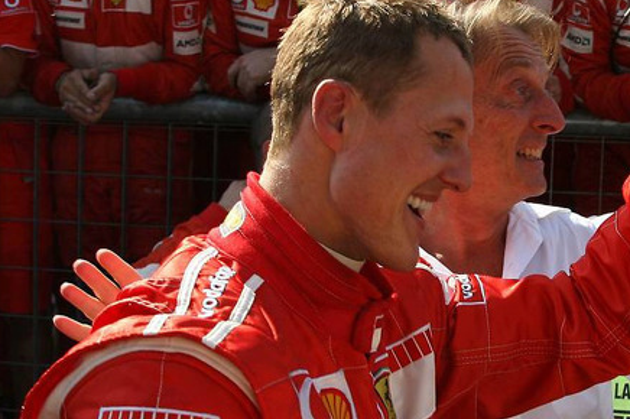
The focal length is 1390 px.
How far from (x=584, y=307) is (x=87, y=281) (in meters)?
0.93

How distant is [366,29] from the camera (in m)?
2.05

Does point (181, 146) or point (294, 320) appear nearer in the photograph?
point (294, 320)

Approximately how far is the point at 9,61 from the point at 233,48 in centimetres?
85

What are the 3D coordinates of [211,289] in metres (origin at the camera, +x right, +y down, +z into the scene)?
(-0.15, 0.11, 1.97)

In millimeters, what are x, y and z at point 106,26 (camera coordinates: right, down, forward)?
(-810, -709, 5406)

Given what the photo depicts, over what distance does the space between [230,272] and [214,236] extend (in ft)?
0.38

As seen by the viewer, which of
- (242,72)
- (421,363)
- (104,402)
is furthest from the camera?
(242,72)

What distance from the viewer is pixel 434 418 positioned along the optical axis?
2.44 m

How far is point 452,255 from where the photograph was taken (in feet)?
10.2

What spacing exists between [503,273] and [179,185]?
6.95 ft

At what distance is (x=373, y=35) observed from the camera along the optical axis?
205 centimetres

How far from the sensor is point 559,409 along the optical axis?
2.93 meters

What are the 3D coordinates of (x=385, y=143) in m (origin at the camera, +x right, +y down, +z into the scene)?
(0.10, -0.10, 2.05)

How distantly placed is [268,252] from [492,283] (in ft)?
2.19

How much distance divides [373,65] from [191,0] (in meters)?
3.46

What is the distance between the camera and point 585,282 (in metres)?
2.48

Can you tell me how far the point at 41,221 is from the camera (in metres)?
4.96

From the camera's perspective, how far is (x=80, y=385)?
189 centimetres

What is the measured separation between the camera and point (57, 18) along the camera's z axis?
547 centimetres

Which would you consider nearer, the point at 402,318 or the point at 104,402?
the point at 104,402

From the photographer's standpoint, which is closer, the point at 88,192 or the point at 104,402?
the point at 104,402

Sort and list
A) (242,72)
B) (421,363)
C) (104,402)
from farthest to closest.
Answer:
1. (242,72)
2. (421,363)
3. (104,402)
